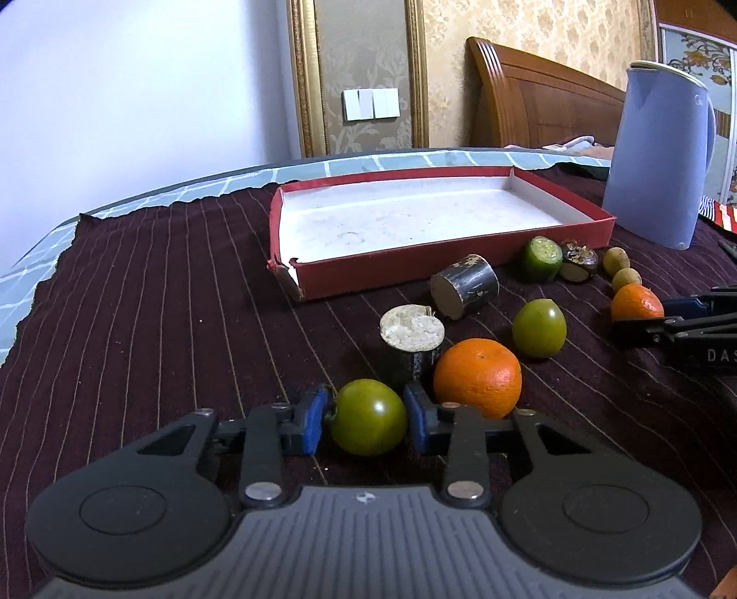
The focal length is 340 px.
Find the distance between the spot at (488, 61) and the camera.
[A] 186.7 centimetres [B] 90.3 centimetres
Answer:
[B]
What distance is the spot at (506, 329) from the camera at?
[A] 38.0 centimetres [B] 70.9 centimetres [C] 20.3 centimetres [D] 10.9 centimetres
Answer:
[C]
Is the spot at (304, 229) at less than 65 centimetres from the camera?
[A] Yes [B] No
Answer:
[A]
Check whether the distance from the camera to the spot at (628, 451) is below 20 centimetres.
[A] No [B] Yes
Answer:
[B]
How far is the spot at (351, 121) from me, looking through this camera?
[A] 172.8 centimetres [B] 85.7 centimetres [C] 348.4 centimetres
Answer:
[B]
